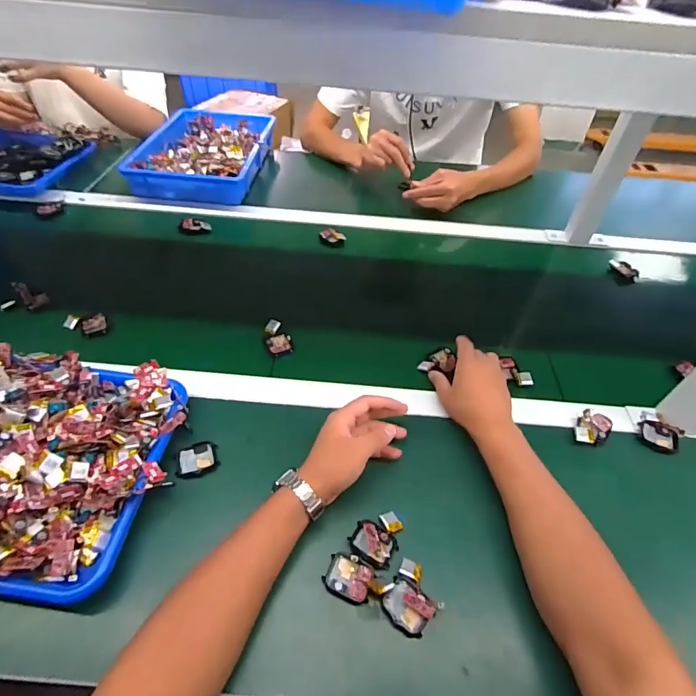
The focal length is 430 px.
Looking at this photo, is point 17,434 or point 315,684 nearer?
point 315,684

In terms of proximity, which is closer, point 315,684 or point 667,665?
point 667,665

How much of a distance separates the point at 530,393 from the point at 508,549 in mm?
225

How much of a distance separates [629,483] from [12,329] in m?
0.826

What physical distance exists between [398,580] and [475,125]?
1.068 m

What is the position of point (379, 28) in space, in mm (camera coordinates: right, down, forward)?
(24, -247, 332)

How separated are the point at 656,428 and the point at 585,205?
1.434 feet

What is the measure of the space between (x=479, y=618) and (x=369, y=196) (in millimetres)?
799

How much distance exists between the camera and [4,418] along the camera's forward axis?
43.6 centimetres

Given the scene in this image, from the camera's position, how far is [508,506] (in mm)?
450

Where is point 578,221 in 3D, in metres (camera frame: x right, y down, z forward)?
(0.431, -0.237, 0.808)

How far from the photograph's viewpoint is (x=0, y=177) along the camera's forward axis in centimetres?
82.6

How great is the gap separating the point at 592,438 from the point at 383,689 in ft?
1.194

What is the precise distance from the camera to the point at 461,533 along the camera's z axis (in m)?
0.457

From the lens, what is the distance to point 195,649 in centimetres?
33.0

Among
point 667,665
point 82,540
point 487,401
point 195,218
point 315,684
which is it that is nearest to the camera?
point 667,665

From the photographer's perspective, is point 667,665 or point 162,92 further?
point 162,92

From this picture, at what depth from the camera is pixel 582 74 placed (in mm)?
306

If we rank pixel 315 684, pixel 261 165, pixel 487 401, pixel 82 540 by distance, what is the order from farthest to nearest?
pixel 261 165 > pixel 487 401 > pixel 82 540 > pixel 315 684

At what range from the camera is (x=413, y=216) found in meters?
0.972

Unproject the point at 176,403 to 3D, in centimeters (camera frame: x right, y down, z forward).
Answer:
(-20.3, 6.6, 51.2)

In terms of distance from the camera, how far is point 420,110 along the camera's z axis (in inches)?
39.90

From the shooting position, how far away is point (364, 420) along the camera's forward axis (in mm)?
505
